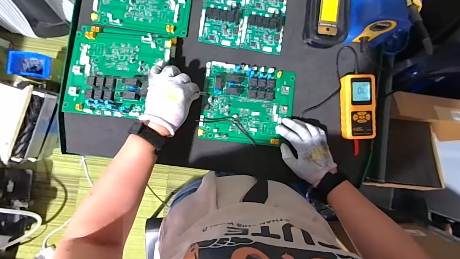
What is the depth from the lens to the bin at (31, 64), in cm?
108.1
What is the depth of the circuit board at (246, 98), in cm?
50.4
